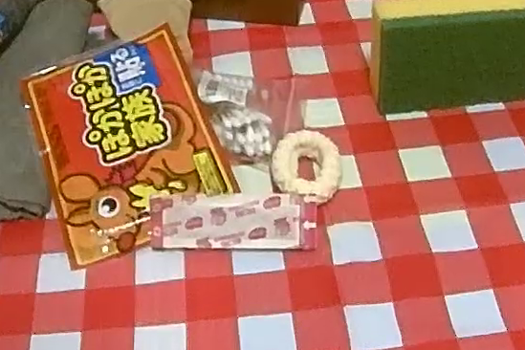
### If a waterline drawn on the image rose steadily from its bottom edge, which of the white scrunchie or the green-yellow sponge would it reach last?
the green-yellow sponge

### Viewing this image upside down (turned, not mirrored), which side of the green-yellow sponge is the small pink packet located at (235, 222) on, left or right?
right

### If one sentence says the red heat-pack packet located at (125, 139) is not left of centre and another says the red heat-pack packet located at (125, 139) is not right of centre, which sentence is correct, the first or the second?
the second

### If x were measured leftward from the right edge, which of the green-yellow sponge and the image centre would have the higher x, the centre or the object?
the centre

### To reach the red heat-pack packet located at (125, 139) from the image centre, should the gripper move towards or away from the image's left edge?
towards

